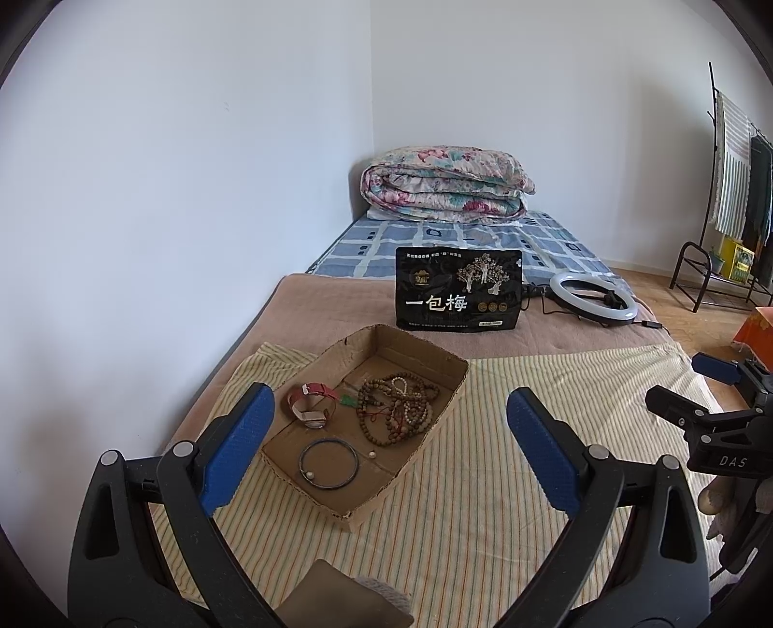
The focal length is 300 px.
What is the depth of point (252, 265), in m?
0.561
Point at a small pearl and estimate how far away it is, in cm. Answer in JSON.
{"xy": [371, 454], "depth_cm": 31.6}
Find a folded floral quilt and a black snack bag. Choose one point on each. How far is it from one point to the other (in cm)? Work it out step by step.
Folded floral quilt: at (447, 184), depth: about 114.7 cm
Black snack bag: at (458, 289), depth: about 52.3 cm
Gap in the image plane: about 48.5 cm
Depth gap = 114.7 - 52.3 = 62.4 cm
Total distance = sqrt(gap in the image plane^2 + depth gap^2) = sqrt(48.5^2 + 62.4^2) = 79.0 cm
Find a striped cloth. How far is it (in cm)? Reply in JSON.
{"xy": [483, 483], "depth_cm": 28.1}
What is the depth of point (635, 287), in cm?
139.0
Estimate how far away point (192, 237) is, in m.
0.380
